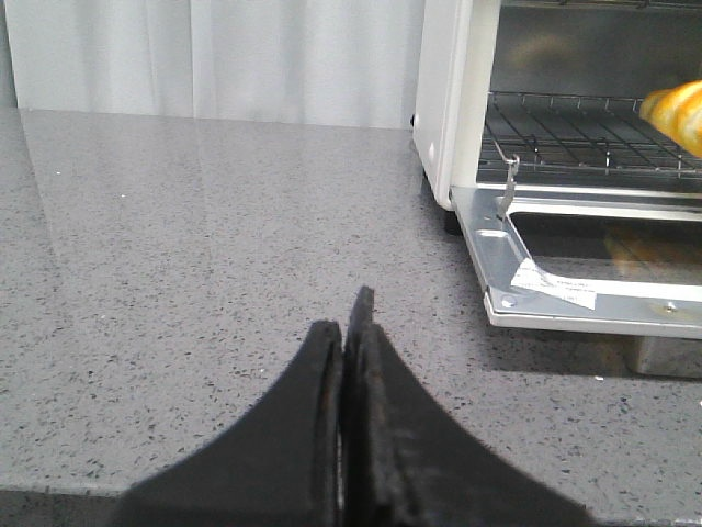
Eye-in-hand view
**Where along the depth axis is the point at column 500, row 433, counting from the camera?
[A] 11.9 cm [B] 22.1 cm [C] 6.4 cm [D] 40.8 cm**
[B]

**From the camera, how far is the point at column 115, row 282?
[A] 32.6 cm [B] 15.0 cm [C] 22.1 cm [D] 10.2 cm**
[A]

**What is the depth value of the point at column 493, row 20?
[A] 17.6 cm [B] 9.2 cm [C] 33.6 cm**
[C]

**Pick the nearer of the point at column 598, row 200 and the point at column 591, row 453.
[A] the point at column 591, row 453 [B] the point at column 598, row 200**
[A]

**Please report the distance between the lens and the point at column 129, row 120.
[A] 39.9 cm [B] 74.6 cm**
[B]

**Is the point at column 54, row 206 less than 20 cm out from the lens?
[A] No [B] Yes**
[A]

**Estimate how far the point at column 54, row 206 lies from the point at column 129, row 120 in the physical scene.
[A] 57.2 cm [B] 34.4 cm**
[B]

